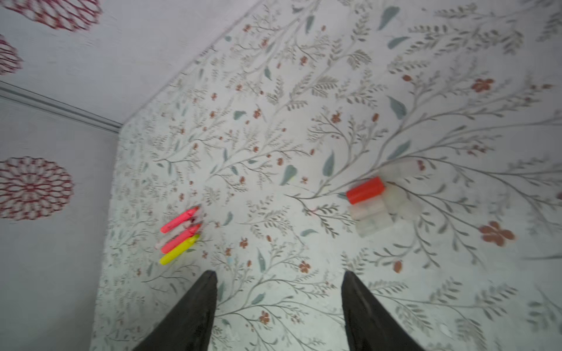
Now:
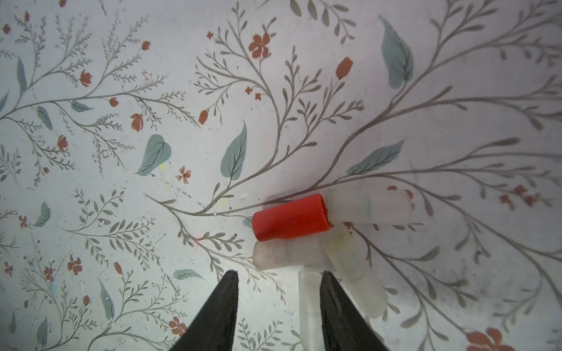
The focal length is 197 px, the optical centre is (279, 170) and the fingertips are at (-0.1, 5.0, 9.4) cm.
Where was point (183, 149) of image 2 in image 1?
[303, 168]
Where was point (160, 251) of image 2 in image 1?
[293, 222]
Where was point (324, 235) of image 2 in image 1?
[383, 193]
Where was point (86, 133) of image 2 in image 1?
[254, 172]
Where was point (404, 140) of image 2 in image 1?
[411, 139]
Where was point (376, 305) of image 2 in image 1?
[420, 224]
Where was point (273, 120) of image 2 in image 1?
[346, 145]
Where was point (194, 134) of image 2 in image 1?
[308, 160]
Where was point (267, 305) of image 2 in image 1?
[356, 239]
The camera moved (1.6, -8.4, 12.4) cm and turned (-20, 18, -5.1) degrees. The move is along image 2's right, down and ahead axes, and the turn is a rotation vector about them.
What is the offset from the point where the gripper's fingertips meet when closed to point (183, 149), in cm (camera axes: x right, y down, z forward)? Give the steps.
Same point in image 1: (303, 168)
Lens distortion: small
Corrected for the turn = (303, 168) rotated by (20, -18, 5.1) degrees = (243, 95)
Parallax in x = 243 - 183 = 60 px
Pixels from centre = 243 - 279 = -36 px
Depth = (focal length × move right - pixels from centre × move ahead) / parallax = (197 × 1.6 - (-36) × 12.4) / 60 = (315.2 - (-446.4)) / 60 = 761.6 / 60 = 12.7 cm
Right of the camera = (x - centre x) × depth / focal length = (183 - 279) × 12.7 / 197 = -6.2 cm
Down from the camera = (y - centre y) × depth / focal length = (149 - 170) × 12.7 / 197 = -1.4 cm
Offset = (right, down, depth) - fingertips = (-6.2, -1.4, 12.7) - (-0.1, 5.0, 9.4) = (-6.1, -6.4, 3.3) cm
Between the fingers? no
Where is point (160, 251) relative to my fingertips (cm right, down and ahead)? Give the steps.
Same point in image 1: (293, 222)
Lens distortion: small
Corrected for the turn = (293, 222) rotated by (20, -18, 5.1) degrees = (228, 150)
Parallax in y = 150 - 251 = -101 px
Pixels from centre = 150 - 170 = -20 px
Depth = (focal length × move down - pixels from centre × move ahead) / parallax = (197 × (-8.4) - (-20) × 12.4) / (-101) = (-1654.8 - (-248)) / (-101) = -1406.8 / (-101) = 13.9 cm
Right of the camera ≈ -8.4 cm
Down from the camera ≈ 5.4 cm
Offset = (right, down, depth) - fingertips = (-8.4, 5.4, 13.9) - (-0.1, 5.0, 9.4) = (-8.3, 0.4, 4.5) cm
Between the fingers? no
